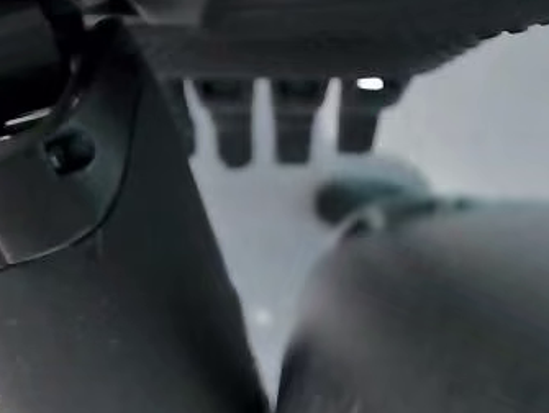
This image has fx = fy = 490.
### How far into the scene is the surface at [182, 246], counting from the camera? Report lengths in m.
Depth: 0.073 metres.

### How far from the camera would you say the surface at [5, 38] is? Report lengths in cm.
About 6.0 centimetres.

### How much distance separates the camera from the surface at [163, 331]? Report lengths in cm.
Its depth is about 7.3 centimetres.

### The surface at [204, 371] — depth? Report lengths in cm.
It's roughly 8.1 centimetres from the lens.

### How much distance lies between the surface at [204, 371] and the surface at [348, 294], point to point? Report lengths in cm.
Approximately 4.7 centimetres.

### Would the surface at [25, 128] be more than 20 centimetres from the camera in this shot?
no

